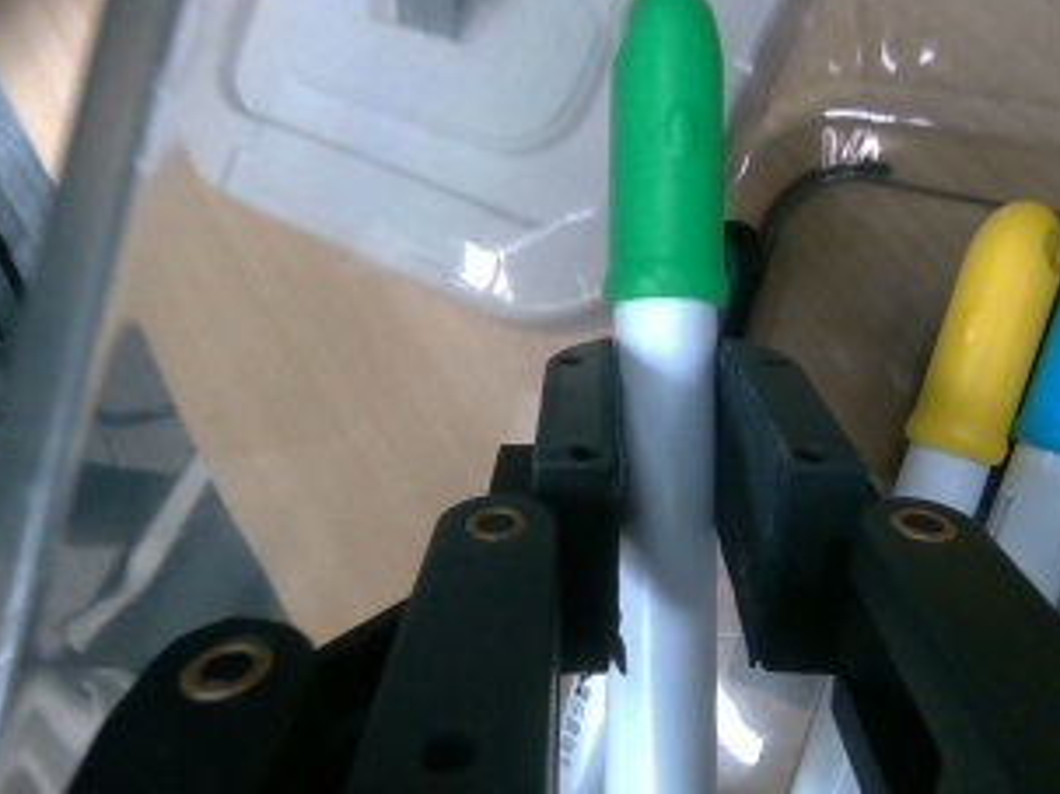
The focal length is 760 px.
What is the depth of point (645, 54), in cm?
10.7
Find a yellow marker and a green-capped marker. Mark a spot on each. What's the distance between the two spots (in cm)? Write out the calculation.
Yellow marker: at (984, 330), depth ≈ 13.6 cm
Green-capped marker: at (666, 148), depth ≈ 10.3 cm
Difference in the image plane ≈ 6.5 cm
Depth difference = 13.6 - 10.3 = 3.3 cm
Distance = sqrt(difference in the image plane^2 + depth difference^2) = sqrt(6.5^2 + 3.3^2) = 7.3 cm
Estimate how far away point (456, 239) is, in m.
0.193
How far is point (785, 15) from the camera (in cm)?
16.9
